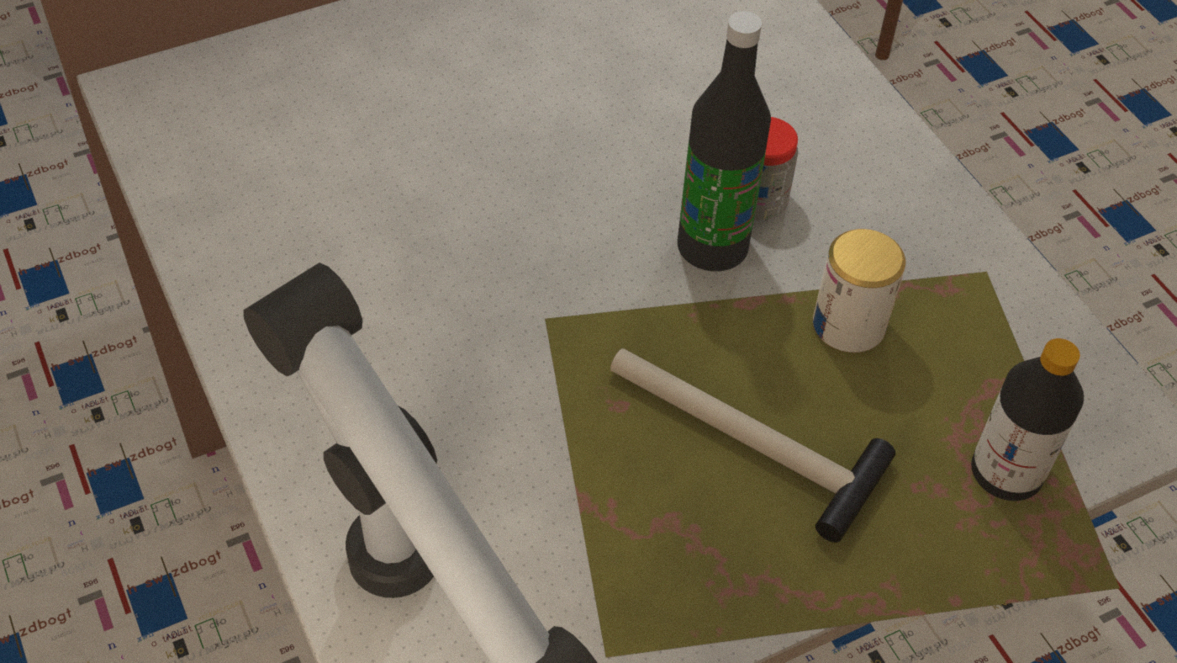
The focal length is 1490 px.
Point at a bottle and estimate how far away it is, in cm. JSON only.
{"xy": [1029, 423], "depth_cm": 129.6}
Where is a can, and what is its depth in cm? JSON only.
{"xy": [858, 289], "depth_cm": 141.0}
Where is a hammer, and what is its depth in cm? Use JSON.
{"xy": [771, 443], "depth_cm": 139.2}
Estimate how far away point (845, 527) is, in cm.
134.3
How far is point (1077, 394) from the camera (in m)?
1.290
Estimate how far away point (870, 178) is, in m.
1.640
